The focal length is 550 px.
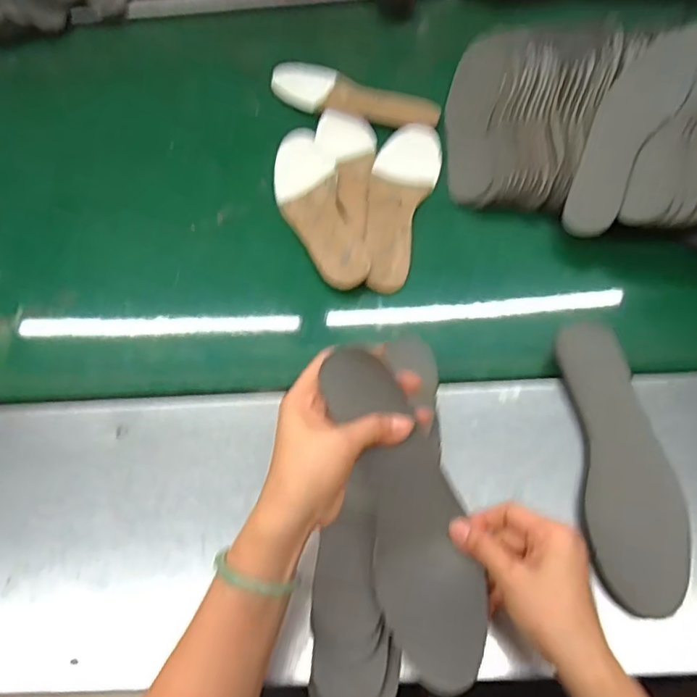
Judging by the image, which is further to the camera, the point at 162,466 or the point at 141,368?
the point at 141,368

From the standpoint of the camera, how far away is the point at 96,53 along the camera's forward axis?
2.775 ft

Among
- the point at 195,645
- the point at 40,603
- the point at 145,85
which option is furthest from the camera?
the point at 145,85

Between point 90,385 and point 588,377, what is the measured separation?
50.6 cm

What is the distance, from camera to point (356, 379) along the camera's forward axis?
39.7 centimetres

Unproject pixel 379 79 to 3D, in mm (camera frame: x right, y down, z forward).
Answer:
(48, -419, 857)

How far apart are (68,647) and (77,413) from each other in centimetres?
20.9

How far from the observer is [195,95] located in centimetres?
78.9

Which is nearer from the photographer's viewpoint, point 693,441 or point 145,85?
point 693,441

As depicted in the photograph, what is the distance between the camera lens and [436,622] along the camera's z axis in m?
0.41

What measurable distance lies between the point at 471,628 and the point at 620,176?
1.622ft

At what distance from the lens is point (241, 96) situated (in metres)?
0.80

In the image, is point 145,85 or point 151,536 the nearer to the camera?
point 151,536

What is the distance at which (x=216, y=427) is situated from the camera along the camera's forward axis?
53.0 centimetres

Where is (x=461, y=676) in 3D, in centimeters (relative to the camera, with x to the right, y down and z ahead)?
(8.1, 23.5, 39.5)

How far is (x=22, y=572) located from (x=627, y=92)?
0.81m

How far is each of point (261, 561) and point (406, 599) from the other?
0.13m

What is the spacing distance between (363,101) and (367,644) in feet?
2.20

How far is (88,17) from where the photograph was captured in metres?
0.92

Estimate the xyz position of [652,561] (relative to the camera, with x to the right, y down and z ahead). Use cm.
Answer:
(24.6, 17.3, 44.5)

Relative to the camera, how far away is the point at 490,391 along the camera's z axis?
1.765 feet

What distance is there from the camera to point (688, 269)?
24.28 inches

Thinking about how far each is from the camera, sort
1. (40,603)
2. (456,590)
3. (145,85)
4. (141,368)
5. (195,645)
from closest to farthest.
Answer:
(195,645), (456,590), (40,603), (141,368), (145,85)
